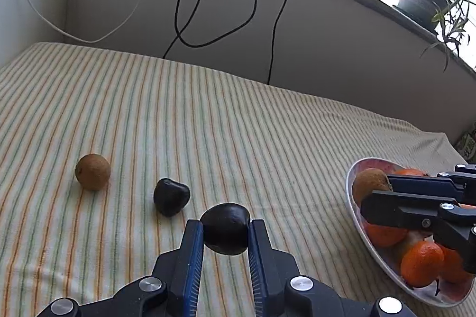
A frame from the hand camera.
**Suppose a lens blur is added that grows stronger with distance from the camera. Which of the small brown fruit seen at (93, 169) or the dark round fruit seen at (224, 222) would be more blurred?**
The small brown fruit.

**If I exchange the positions of the potted plant seen at (435, 0) and the small brown fruit seen at (93, 169), which way does the small brown fruit seen at (93, 169) travel in this photo, right or left?**
Right.

**To push the potted plant seen at (435, 0) away from the dark round fruit seen at (224, 222), should I put my hand on the right or left side of the potted plant seen at (435, 0), as seen from the camera?**
Left.

**To touch the small brown fruit seen at (93, 169), would the camera have to travel farther than the dark round fruit seen at (224, 222) is from it?**
Yes.

**Treated as a south-up map, would the small brown fruit seen at (93, 169) lie to the north of the potted plant seen at (435, 0)?**
Yes.

**Starting at the small brown fruit seen at (93, 169) and applying the offset to the dark round fruit seen at (224, 222) twice, on which side of the dark round fruit seen at (224, 222) do you land, right or left?**
Right.

